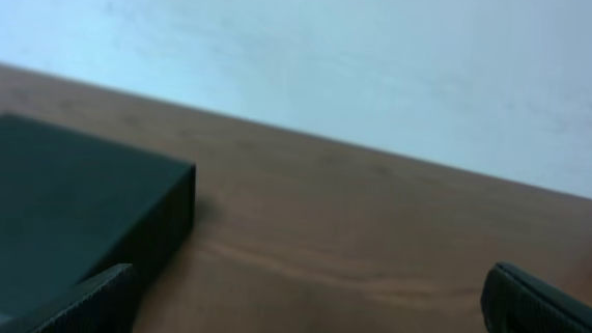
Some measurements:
In the comparison between the spot at (288, 91) and the spot at (81, 164), the closer to the camera is the spot at (81, 164).
From the viewpoint of this photo, the spot at (104, 158) is 29.1 cm away.
The z-distance from the camera to the spot at (457, 30) is 51.6 cm.
Comparing the spot at (161, 169) with the spot at (517, 183), the nearer to the camera is the spot at (161, 169).
